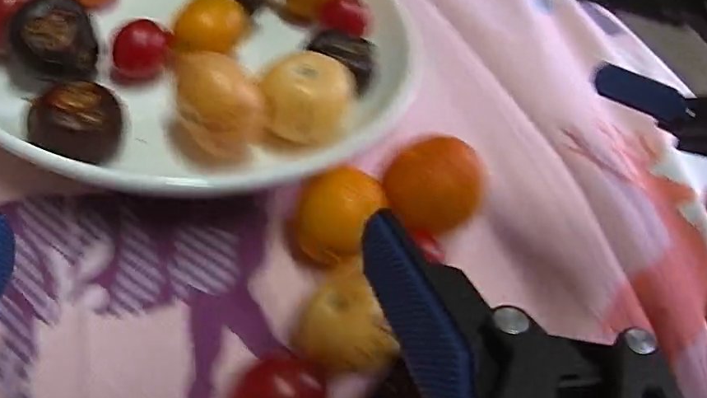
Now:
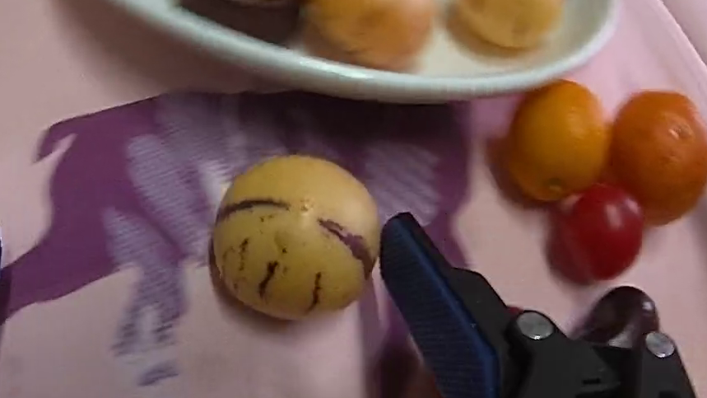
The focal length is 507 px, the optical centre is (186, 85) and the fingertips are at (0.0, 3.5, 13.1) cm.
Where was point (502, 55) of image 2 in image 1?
[291, 148]
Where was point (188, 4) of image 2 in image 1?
[31, 131]
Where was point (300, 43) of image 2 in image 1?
[123, 155]
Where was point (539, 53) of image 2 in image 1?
[326, 143]
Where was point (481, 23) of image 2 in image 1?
[274, 125]
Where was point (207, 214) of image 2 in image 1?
[53, 288]
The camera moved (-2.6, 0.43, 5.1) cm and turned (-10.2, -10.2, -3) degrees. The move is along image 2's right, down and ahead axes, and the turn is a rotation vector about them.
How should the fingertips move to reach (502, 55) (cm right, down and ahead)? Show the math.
Same point in image 1: (291, 148)
Lens distortion: too large to triangulate
Depth ≈ 15.3 cm
Right of the camera ≈ 11.1 cm
Down from the camera ≈ -1.0 cm
Offset = (right, down, depth) - fingertips = (11.1, -1.0, 15.3) - (0.0, 3.5, 13.1) = (11.1, -4.5, 2.2) cm
Between the fingers? no
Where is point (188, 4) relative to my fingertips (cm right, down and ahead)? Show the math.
Same point in image 1: (31, 131)
Lens distortion: too large to triangulate
Depth ≈ 14.9 cm
Right of the camera = (x - centre x) · depth / focal length = (188 - 186) · 14.9 / 507 = 0.1 cm
Down from the camera = (y - centre y) · depth / focal length = (4 - 85) · 14.9 / 507 = -2.4 cm
Offset = (right, down, depth) - fingertips = (0.1, -2.4, 14.9) - (0.0, 3.5, 13.1) = (0.1, -5.9, 1.8) cm
Between the fingers? no
